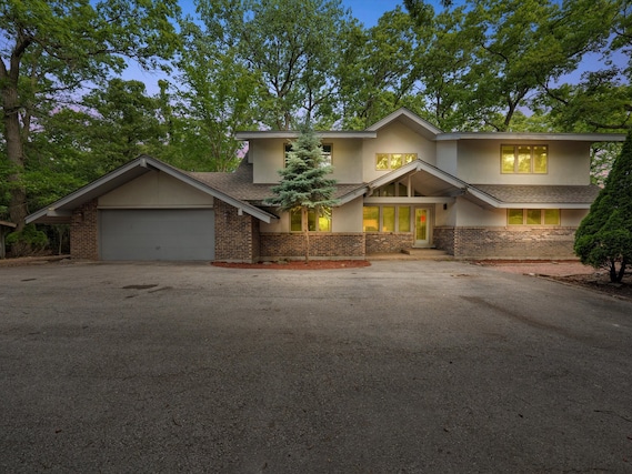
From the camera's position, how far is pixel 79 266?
10.7 metres

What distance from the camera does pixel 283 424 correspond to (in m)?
2.26

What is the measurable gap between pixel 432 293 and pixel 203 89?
75.9 feet

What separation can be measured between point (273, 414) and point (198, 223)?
1115 cm

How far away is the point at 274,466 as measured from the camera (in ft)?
6.03

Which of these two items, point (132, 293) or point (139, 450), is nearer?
point (139, 450)

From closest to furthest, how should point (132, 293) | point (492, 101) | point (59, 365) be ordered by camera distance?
point (59, 365)
point (132, 293)
point (492, 101)

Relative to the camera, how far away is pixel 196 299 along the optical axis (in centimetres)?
612

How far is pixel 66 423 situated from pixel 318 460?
2.12 meters

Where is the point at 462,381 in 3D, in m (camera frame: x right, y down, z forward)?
(1.57, 1.54, 2.90)

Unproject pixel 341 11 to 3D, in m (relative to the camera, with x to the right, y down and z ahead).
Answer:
(2.34, -20.49, 24.68)

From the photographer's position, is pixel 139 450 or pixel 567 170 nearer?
pixel 139 450

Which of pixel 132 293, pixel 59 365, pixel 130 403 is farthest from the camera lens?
pixel 132 293

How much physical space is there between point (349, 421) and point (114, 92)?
24497 mm

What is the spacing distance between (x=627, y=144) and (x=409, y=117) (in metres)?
8.64

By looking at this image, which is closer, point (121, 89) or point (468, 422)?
point (468, 422)

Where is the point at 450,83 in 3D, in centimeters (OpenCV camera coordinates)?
(1044, -1191, 2100)

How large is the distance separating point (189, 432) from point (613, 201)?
1104 centimetres

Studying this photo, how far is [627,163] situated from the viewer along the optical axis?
7.39m

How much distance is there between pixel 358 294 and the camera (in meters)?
6.61

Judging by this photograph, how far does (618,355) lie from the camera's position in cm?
356

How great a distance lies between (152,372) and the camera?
10.1ft

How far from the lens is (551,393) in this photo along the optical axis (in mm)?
2719
